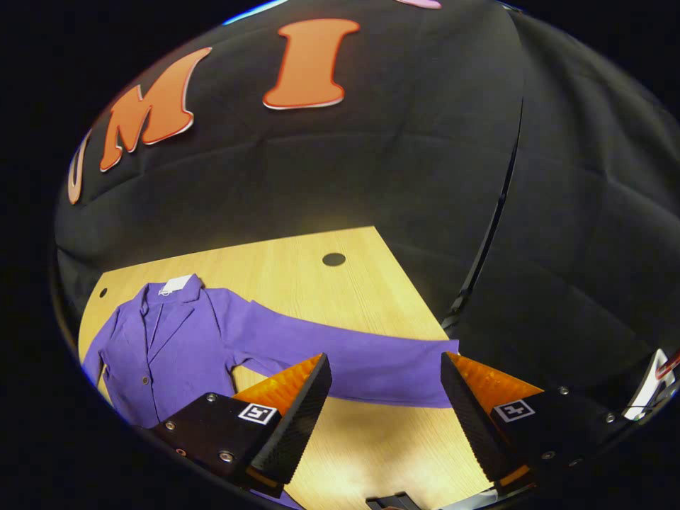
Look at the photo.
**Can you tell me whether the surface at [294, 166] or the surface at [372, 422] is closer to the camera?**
the surface at [372, 422]

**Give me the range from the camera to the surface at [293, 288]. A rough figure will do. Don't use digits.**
forty-six centimetres

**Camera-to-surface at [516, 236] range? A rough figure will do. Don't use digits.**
fifty-five centimetres

